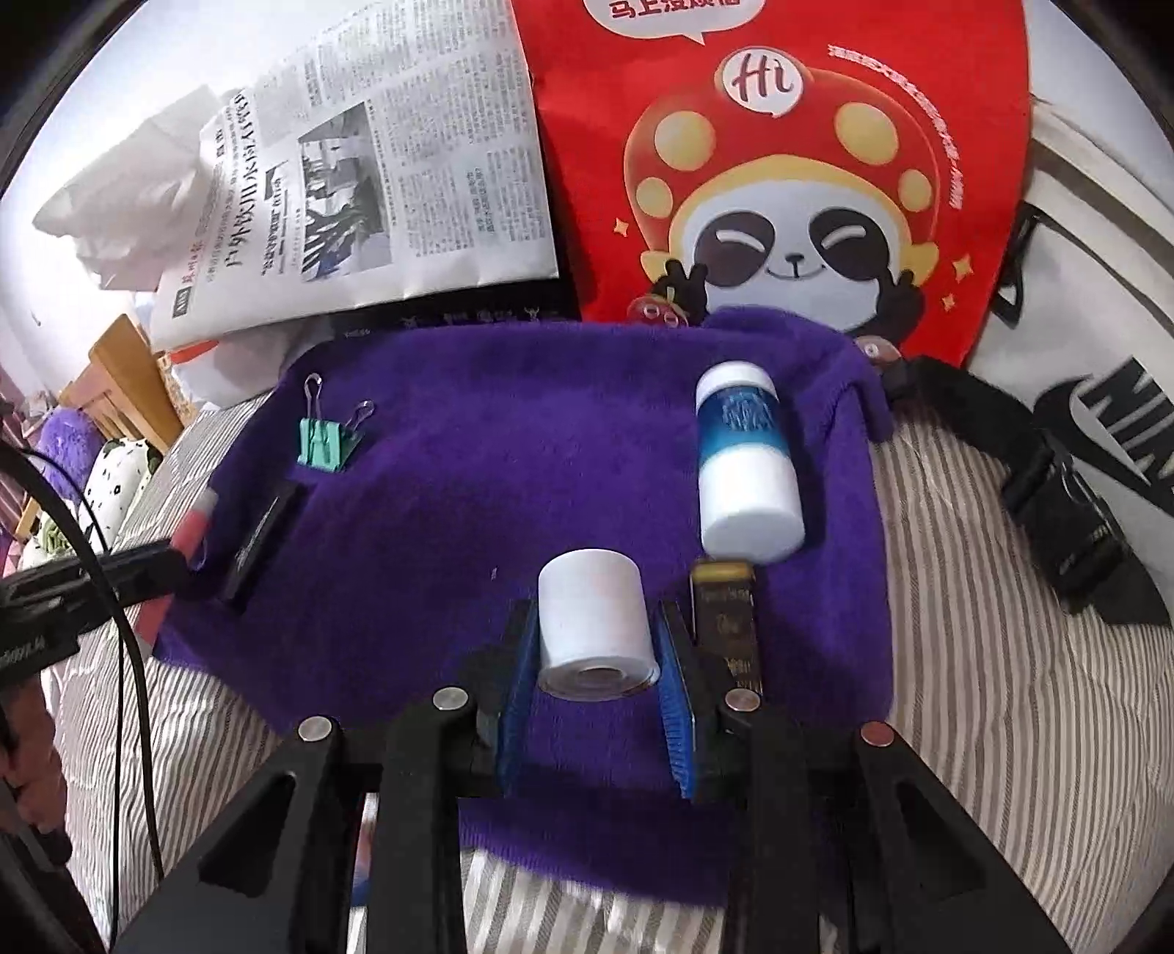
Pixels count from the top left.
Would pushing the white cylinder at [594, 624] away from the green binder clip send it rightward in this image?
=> yes
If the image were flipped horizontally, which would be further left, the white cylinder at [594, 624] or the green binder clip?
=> the white cylinder
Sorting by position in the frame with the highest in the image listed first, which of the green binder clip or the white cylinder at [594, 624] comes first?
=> the green binder clip
